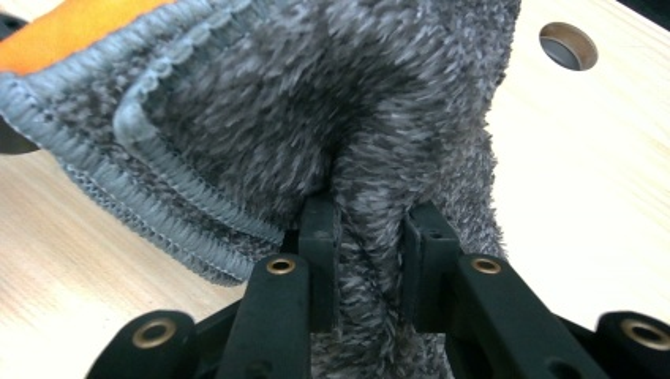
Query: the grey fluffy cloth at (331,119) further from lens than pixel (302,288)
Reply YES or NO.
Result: YES
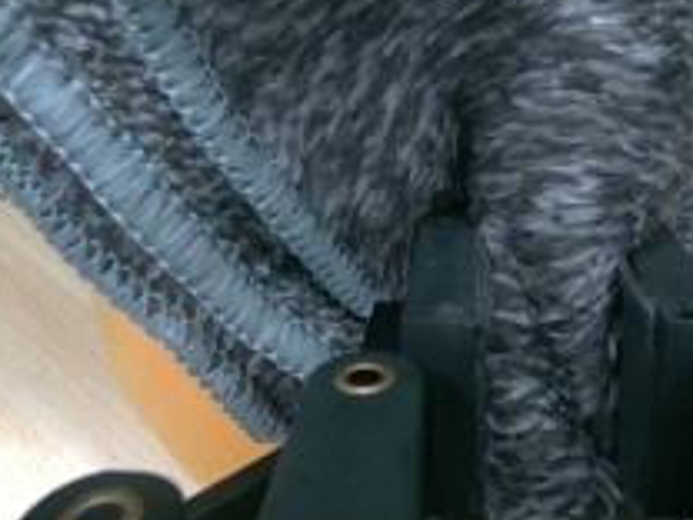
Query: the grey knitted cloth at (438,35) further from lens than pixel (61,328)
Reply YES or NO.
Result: NO
